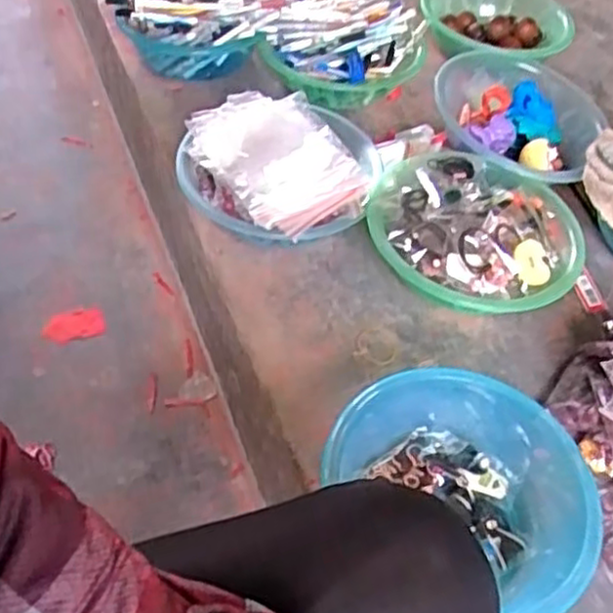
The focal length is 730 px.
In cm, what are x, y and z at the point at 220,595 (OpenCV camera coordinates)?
(-4.1, 13.6, 35.1)

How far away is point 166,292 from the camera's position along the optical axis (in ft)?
3.40

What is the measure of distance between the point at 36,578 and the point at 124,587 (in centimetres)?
3.9

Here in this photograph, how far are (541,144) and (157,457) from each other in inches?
24.08

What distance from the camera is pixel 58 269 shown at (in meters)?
1.06

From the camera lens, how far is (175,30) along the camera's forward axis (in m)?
0.94

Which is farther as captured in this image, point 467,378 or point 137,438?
point 137,438

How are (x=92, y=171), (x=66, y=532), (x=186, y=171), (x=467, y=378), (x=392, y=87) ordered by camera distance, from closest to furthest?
(x=66, y=532), (x=467, y=378), (x=186, y=171), (x=392, y=87), (x=92, y=171)

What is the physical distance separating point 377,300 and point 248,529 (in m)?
0.43

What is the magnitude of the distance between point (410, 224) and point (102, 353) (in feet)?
1.47

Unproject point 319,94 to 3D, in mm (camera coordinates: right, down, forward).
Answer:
(18, -285, 971)

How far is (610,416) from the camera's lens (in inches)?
26.65

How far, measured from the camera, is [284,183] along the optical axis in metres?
0.79

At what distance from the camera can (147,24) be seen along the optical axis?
0.95 meters

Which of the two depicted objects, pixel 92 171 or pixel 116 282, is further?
pixel 92 171

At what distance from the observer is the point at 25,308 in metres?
1.00

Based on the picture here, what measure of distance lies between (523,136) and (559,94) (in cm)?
8.8

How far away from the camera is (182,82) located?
103.1 centimetres

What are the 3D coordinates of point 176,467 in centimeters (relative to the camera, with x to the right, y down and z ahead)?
(-15.6, 19.2, 88.4)

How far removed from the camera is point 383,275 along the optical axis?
0.84 metres

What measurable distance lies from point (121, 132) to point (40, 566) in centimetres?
98.0

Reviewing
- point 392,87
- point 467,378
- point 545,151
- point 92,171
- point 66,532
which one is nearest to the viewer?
point 66,532

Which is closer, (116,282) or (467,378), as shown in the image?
(467,378)
